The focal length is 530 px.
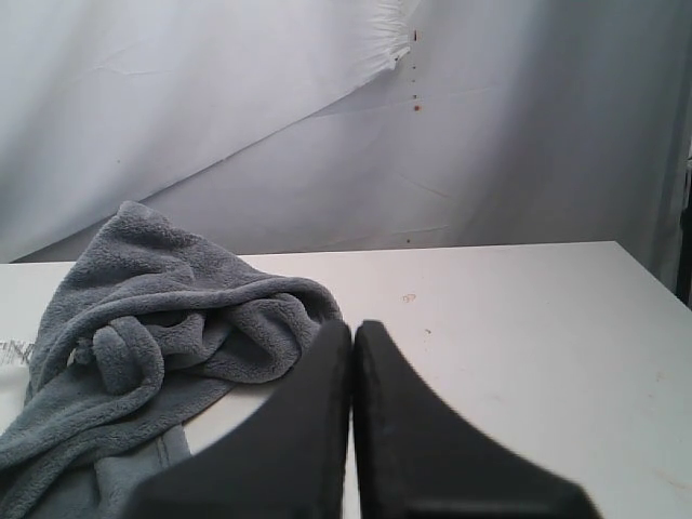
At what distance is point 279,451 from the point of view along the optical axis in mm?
65

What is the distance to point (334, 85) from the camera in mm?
794

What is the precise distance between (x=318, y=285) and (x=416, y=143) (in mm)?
412

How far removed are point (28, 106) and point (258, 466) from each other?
0.962 meters

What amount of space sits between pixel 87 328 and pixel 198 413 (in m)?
0.109

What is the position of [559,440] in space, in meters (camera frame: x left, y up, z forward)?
(-0.153, -0.145, 0.383)

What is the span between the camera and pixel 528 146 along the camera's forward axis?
2.679ft

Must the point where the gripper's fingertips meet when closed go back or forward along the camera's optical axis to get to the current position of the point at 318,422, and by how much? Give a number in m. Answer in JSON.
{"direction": "back", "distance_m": 0.046}

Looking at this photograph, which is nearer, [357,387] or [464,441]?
[464,441]

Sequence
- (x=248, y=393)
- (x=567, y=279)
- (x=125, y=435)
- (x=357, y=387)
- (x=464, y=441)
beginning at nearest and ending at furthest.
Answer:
(x=464, y=441), (x=357, y=387), (x=125, y=435), (x=248, y=393), (x=567, y=279)

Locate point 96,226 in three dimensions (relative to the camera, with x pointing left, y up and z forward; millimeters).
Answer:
(444, 20, 959)

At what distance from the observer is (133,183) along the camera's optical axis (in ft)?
3.005

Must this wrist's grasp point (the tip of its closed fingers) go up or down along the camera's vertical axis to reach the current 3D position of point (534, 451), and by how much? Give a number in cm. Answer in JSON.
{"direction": "down", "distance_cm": 11.6}

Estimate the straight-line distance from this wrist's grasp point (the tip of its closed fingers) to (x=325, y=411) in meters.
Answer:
0.044

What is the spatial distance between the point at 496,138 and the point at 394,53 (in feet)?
0.666

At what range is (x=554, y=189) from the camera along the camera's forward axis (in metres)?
0.847

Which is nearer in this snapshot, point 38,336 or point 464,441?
point 464,441

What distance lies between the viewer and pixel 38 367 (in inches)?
17.40

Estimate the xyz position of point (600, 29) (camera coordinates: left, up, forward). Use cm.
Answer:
(-34.6, 28.1, 72.9)

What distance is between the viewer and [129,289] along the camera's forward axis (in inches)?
17.57

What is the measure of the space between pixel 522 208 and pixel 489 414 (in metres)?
0.522

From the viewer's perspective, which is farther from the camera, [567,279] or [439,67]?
[439,67]

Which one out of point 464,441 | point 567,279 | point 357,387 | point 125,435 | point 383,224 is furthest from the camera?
point 383,224

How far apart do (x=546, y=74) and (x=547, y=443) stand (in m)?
0.555

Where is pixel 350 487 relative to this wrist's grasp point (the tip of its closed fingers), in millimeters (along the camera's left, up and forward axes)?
(-2, -131, 235)

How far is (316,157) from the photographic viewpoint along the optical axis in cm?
85.8

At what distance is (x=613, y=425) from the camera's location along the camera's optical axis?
15.53 inches
